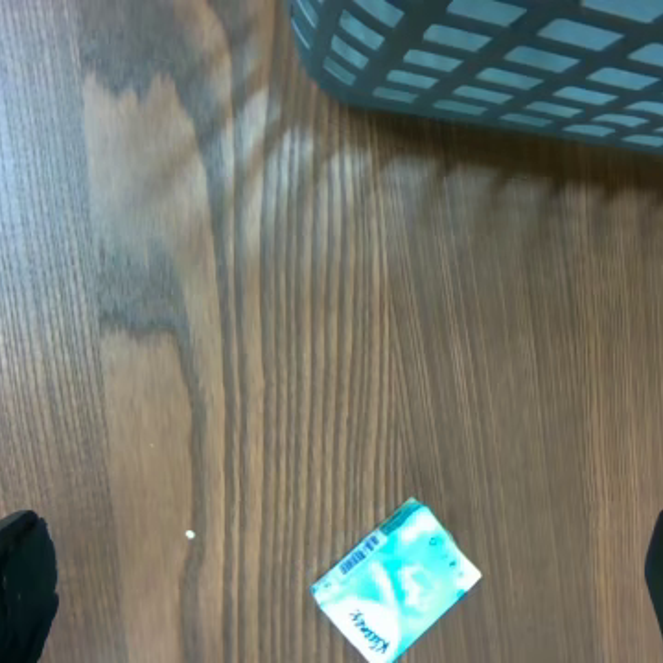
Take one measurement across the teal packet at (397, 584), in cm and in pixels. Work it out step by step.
True size ~ 5.6 cm
Endpoints: (361, 544), (432, 623)
Apparent size = sqrt((432 - 361)**2 + (623 - 544)**2) = 106 px
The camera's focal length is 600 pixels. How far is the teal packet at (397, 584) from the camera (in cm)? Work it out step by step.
Depth = focal length * true size / apparent size = 600 * 5.6 / 106 = 31.7 cm
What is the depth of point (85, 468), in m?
0.293
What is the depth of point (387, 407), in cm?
33.3
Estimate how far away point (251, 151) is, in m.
0.315
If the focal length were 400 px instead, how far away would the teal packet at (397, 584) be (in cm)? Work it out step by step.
Depth = focal length * true size / apparent size = 400 * 5.6 / 106 = 21.1 cm
